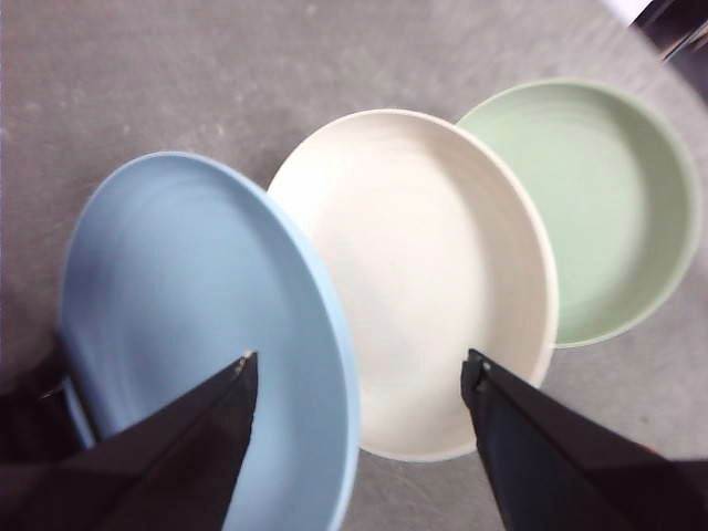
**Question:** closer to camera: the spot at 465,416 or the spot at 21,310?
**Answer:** The spot at 465,416

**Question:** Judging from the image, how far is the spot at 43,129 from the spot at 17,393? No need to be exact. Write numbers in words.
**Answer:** Two hundred nine millimetres

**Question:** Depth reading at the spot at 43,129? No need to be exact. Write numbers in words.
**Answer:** Three hundred eighty-four millimetres

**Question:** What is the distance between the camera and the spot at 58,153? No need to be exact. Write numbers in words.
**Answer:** Three hundred seventy-nine millimetres

